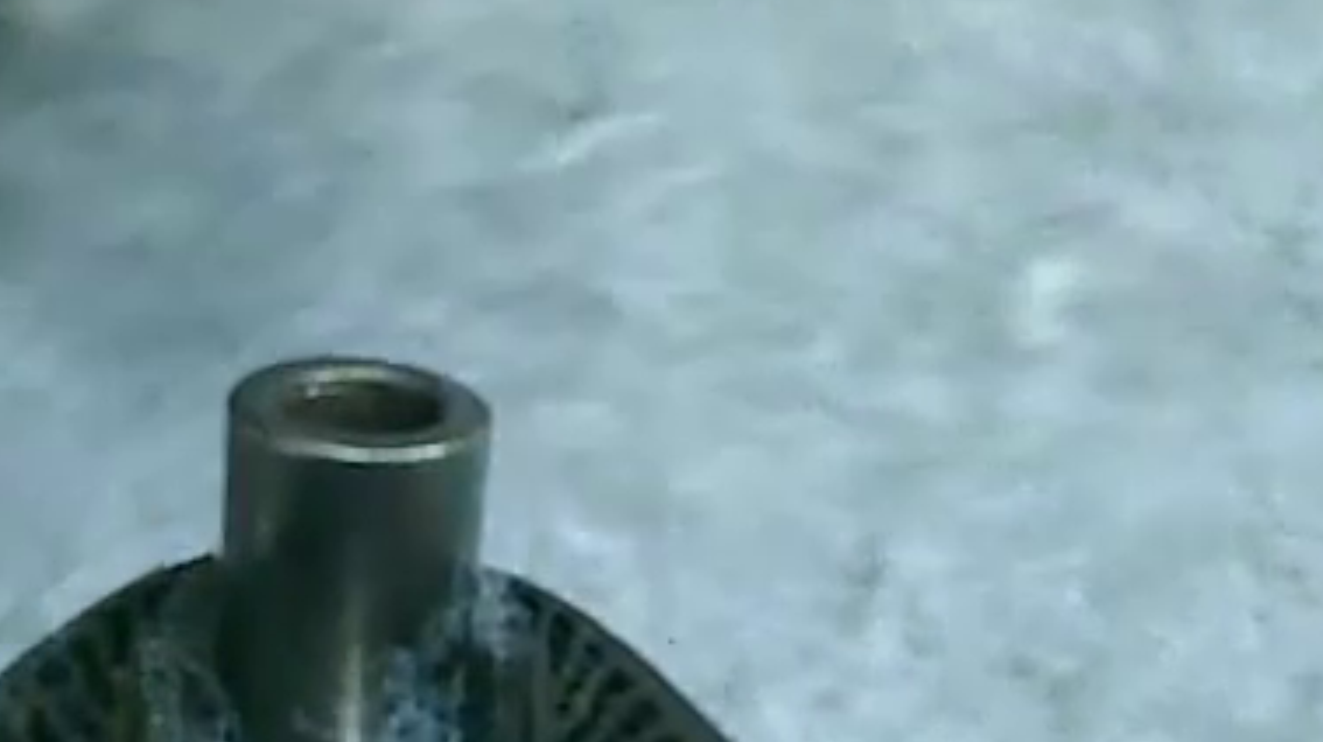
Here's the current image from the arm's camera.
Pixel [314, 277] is 0.0 centimeters above the table.
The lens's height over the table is 16.6 centimeters.
